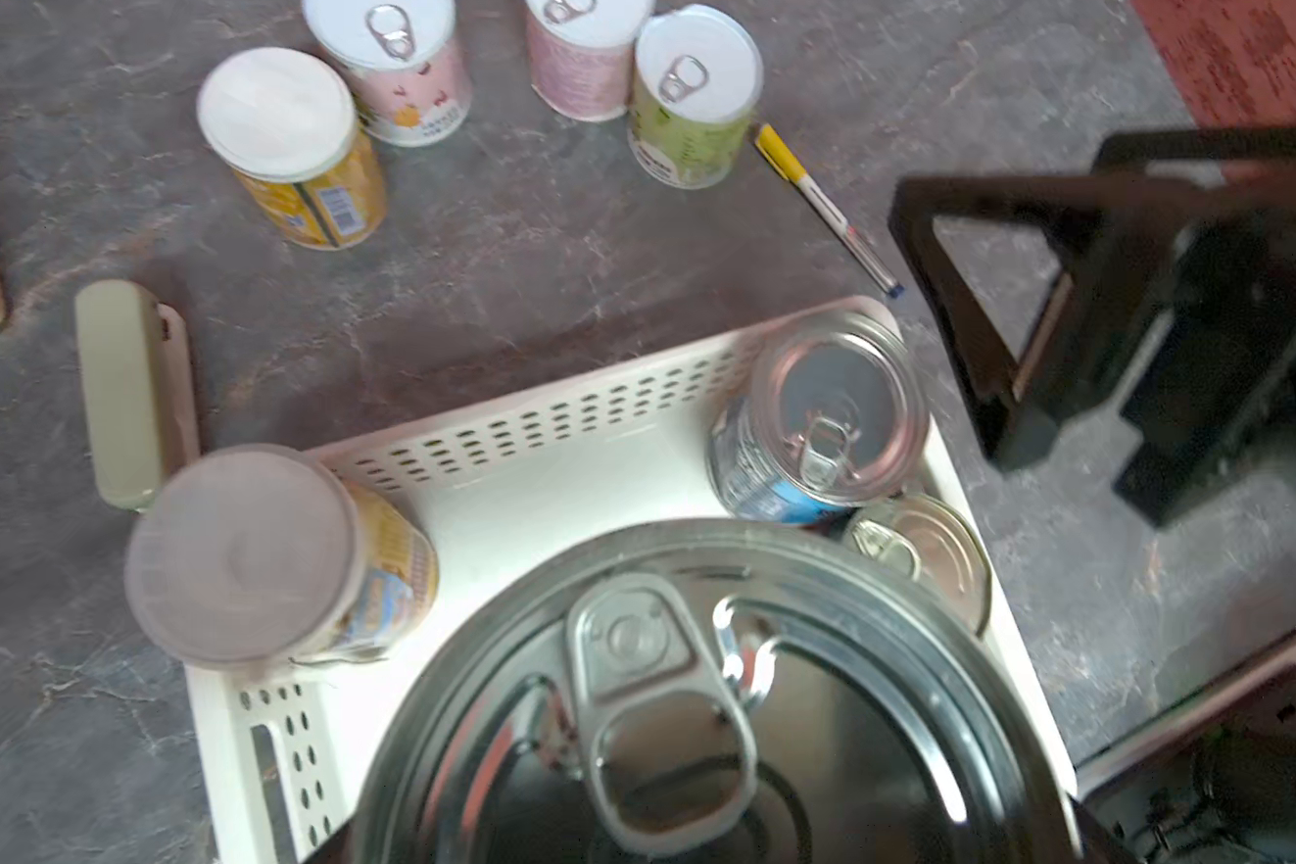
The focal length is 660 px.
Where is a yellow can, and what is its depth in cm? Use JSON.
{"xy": [278, 117], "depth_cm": 31.6}
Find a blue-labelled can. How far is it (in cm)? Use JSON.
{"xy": [813, 443], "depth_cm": 29.4}
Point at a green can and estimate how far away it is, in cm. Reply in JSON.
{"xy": [696, 51], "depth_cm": 38.9}
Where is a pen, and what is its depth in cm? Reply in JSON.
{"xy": [774, 149], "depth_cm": 44.6}
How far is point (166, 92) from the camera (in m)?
0.38
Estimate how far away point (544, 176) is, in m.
0.42
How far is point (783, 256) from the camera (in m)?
0.44
